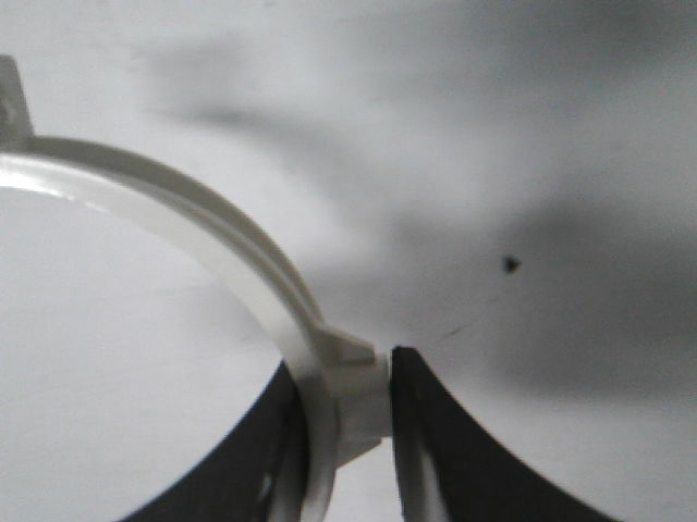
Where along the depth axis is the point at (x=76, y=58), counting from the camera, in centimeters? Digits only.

15.0

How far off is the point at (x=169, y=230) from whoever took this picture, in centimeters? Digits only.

9.5

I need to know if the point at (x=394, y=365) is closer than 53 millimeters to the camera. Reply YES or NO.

NO

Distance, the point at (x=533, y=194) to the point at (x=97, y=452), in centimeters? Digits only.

17.1

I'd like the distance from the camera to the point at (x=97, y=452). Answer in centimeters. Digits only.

19.2

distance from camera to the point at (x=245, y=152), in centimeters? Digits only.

15.5

